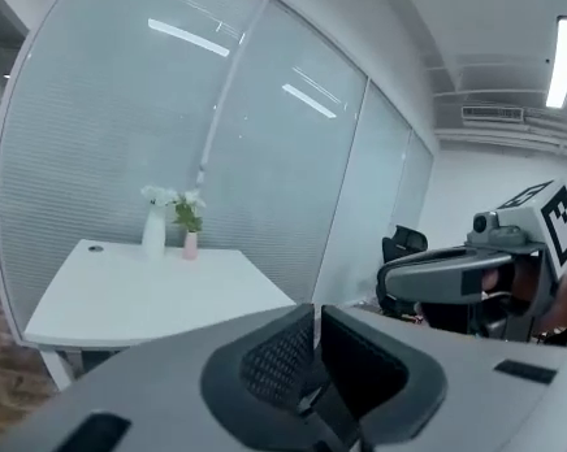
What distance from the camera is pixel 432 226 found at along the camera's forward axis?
99.66 inches

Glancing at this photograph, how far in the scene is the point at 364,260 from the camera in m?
2.017

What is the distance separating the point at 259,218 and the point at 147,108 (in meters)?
0.841

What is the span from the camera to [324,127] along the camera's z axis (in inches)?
50.51

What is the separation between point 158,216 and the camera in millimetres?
737

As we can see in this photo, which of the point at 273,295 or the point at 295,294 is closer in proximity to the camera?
the point at 273,295

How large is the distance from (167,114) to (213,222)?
1.969ft

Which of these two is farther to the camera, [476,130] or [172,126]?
[476,130]

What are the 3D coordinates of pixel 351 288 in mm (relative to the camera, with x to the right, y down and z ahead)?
(732, 706, 2022)

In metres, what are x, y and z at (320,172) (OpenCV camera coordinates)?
(0.264, -0.395, 1.375)

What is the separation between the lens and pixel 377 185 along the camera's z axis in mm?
1793

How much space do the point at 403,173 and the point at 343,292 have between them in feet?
5.176

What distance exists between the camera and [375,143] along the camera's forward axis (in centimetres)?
160.4

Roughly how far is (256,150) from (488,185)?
320.0cm

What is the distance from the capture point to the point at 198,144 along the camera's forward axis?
0.941 meters

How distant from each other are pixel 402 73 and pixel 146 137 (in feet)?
7.956

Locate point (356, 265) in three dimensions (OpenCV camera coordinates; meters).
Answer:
(0.764, 0.429, 1.955)

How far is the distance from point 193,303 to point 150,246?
335 millimetres

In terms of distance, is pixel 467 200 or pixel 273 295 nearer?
pixel 273 295

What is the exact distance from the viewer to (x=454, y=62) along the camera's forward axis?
1.378 metres

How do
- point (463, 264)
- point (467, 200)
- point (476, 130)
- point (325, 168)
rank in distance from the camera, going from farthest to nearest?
point (467, 200) → point (476, 130) → point (325, 168) → point (463, 264)

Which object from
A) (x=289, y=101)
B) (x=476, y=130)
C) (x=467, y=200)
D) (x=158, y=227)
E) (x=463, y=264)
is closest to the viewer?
(x=463, y=264)

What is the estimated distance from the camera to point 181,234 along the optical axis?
3.127ft
